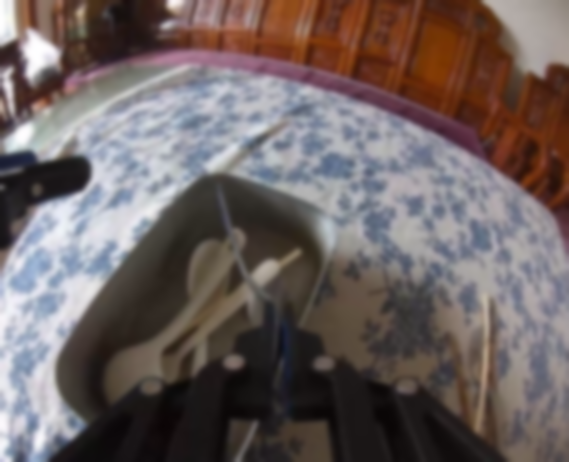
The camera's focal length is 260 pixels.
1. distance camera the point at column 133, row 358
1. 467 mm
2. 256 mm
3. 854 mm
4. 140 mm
4. 140 mm
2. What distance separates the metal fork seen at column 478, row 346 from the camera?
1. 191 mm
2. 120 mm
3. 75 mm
1. 191 mm
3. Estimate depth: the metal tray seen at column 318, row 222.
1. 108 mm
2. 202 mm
2. 202 mm
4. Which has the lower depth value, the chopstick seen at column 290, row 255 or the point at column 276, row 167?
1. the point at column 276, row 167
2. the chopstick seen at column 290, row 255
2. the chopstick seen at column 290, row 255
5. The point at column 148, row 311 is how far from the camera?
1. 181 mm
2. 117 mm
1. 181 mm
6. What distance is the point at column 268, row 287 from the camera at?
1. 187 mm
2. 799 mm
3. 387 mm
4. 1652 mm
1. 187 mm
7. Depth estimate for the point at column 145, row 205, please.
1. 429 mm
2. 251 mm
2. 251 mm
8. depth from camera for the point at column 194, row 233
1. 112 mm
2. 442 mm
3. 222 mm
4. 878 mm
3. 222 mm
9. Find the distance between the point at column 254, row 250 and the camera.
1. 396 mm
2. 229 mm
2. 229 mm
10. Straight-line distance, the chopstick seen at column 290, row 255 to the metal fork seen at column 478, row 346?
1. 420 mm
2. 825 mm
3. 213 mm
3. 213 mm
